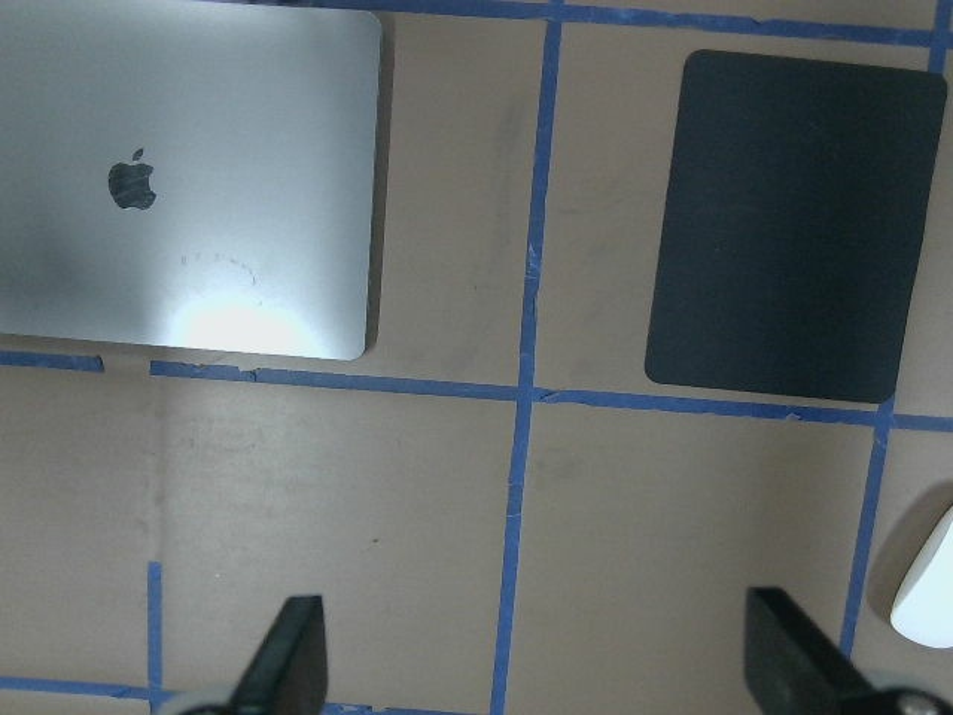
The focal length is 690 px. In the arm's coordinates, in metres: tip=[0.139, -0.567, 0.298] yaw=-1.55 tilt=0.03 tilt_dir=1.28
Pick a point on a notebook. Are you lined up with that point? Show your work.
Notebook: at (180, 179)
Spot straight below the gripper: (512, 406)
Offset right in the picture ≈ -0.209 m
Offset up in the picture ≈ 0.152 m
Picture right, in the arm's axes = (cos(yaw), sin(yaw)) = (cos(-1.55), sin(-1.55)) = (0.021, -1.000)
Picture up, in the arm's axes = (-sin(yaw), cos(yaw)) = (1.000, 0.021)
Move = offset right · picture right + offset up · picture up = -0.209 · (0.021, -1.000) + 0.152 · (1.000, 0.021) = (0.148, 0.212) m
Goal = tip + move = (0.139, -0.567) + (0.148, 0.212) = (0.287, -0.355) m
Length of the move = √(0.148² + 0.212²) = 0.259 m
Lined up (within 0.02 m)? 0.259 ≥ 0.02, so no
